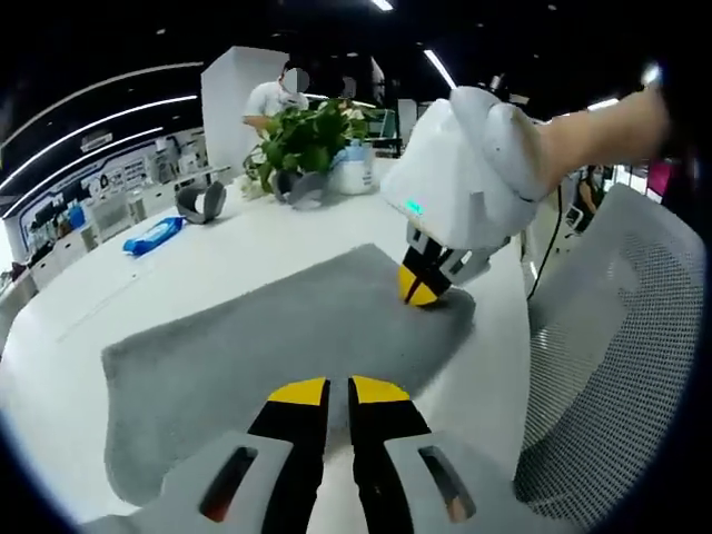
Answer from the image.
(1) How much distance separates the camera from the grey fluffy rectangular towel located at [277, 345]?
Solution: 19.9 centimetres.
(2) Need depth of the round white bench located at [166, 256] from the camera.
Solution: 38.0 centimetres.
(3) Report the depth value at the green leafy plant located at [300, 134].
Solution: 53.1 centimetres.
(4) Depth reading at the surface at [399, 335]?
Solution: 20.6 centimetres.
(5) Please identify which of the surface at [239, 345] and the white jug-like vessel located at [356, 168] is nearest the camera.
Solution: The surface at [239, 345].
